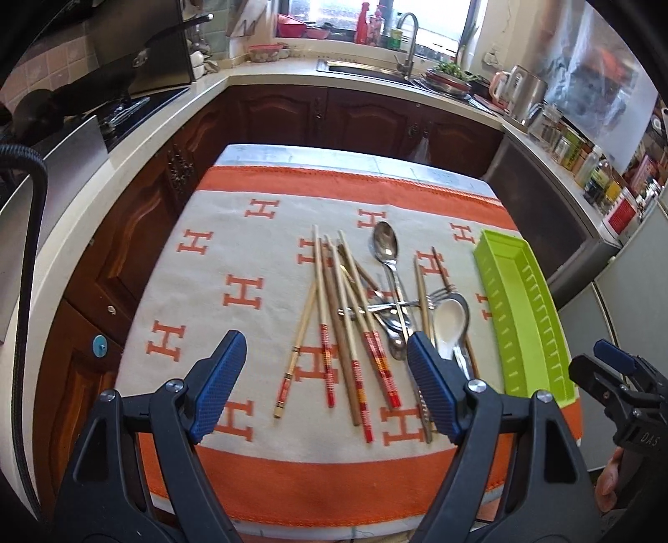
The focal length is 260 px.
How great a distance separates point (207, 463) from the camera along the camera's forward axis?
0.552ft

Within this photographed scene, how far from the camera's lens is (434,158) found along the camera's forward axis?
0.94 metres

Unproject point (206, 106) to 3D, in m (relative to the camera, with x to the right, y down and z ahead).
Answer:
(-0.350, -0.449, 0.584)

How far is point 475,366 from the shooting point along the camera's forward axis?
0.26 m

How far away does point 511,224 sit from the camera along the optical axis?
1.539 ft

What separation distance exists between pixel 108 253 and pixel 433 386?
0.46 metres

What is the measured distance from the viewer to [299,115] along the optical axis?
31.52 inches

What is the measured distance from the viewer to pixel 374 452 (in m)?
0.20

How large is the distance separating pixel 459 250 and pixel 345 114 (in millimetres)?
675

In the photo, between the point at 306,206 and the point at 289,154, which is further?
the point at 289,154

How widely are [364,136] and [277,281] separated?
30.54 inches

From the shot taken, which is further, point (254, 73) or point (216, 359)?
point (254, 73)

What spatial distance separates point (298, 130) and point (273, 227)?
25.23 inches

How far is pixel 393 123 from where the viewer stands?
83.2 cm

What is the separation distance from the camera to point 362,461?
0.19 meters

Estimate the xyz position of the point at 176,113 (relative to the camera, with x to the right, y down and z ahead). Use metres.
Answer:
(-0.326, -0.321, 0.417)

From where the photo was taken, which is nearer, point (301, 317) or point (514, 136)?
point (301, 317)
